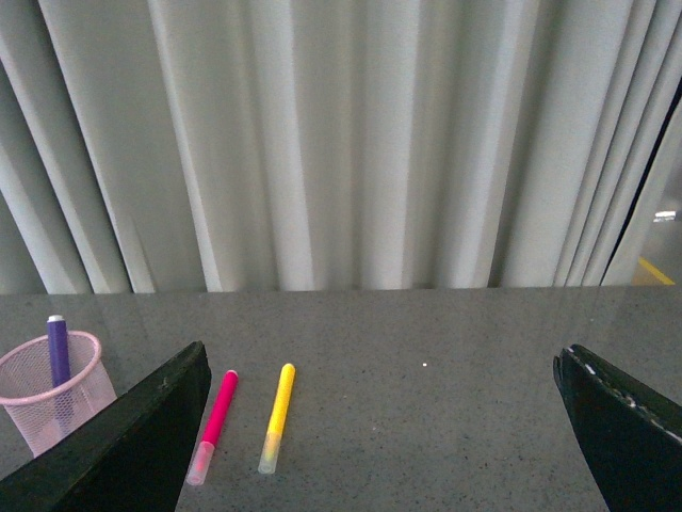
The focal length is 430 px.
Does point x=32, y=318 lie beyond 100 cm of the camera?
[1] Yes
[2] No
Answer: [2]
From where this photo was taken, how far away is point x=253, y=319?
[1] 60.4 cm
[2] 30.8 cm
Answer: [1]
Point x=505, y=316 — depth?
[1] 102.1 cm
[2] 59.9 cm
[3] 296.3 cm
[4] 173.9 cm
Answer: [2]
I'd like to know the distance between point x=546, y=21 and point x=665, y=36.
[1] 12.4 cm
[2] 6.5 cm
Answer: [1]
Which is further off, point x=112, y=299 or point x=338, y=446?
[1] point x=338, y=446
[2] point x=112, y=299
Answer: [2]
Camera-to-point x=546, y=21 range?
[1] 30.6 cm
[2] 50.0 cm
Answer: [2]
